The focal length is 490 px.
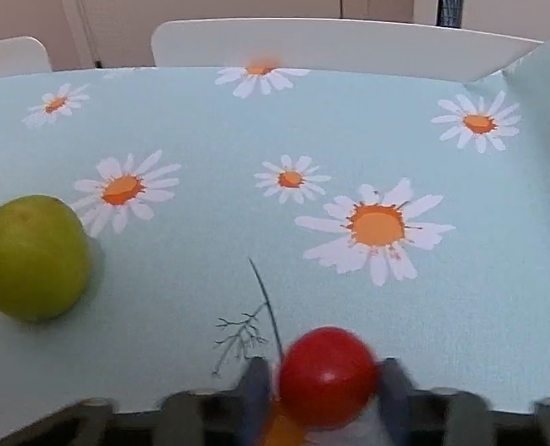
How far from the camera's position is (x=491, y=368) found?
0.533 feet

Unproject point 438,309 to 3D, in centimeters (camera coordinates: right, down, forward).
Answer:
(6.4, 3.4, 18.4)

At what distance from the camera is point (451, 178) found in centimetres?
23.6

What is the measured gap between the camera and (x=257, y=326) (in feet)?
0.619

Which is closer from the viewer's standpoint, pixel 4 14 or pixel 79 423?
pixel 79 423

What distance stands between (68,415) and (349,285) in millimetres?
134

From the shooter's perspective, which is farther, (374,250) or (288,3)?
(288,3)

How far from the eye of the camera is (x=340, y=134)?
0.883 feet

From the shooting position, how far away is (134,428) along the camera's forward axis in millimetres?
86

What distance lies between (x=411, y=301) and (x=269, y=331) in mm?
57

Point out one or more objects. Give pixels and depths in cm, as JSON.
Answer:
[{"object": "rounder red fruit", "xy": [328, 386], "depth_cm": 12.7}]

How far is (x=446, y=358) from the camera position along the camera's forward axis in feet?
0.552

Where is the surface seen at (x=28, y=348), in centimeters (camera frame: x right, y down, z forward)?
(-10.8, 5.2, 19.1)

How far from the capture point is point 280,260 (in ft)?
0.691

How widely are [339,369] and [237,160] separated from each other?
0.157 m

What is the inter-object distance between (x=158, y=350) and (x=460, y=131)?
0.641ft

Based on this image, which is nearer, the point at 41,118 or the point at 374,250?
the point at 374,250

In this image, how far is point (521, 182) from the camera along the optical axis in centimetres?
22.5
